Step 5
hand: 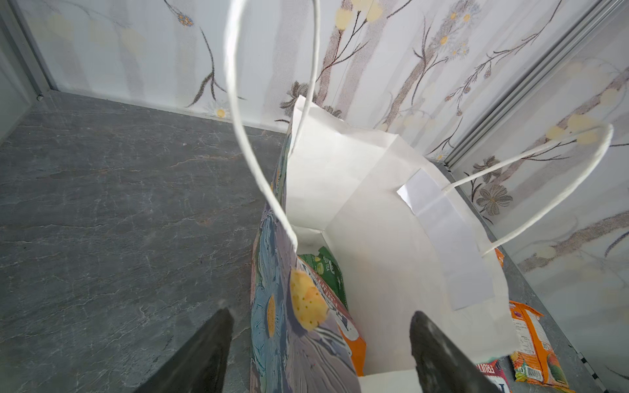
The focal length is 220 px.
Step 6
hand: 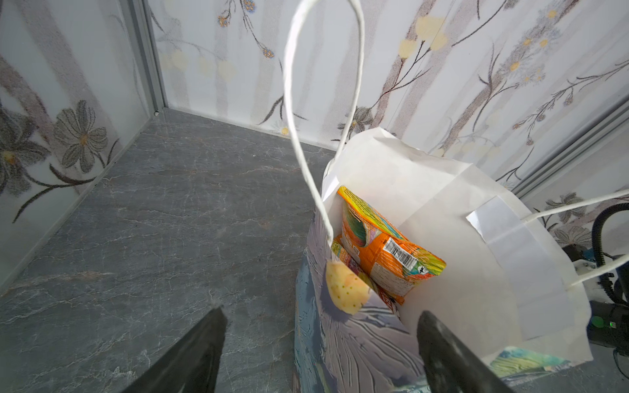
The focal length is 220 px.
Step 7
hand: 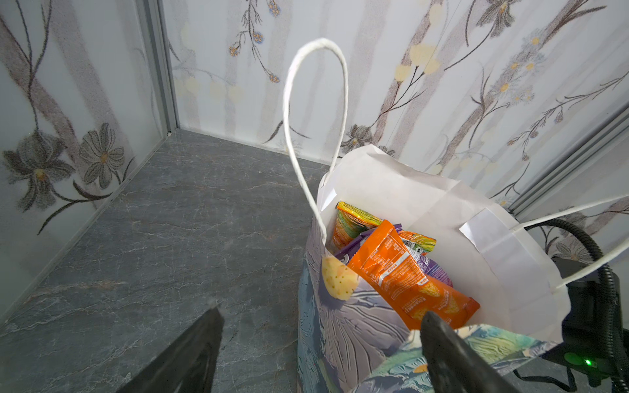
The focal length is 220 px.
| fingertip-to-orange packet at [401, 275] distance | 15 cm. |
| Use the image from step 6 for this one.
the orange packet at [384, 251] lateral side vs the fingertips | Right. |
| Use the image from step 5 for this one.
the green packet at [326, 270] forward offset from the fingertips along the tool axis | 20 cm. |
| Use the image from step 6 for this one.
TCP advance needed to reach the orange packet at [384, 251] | 13 cm. |
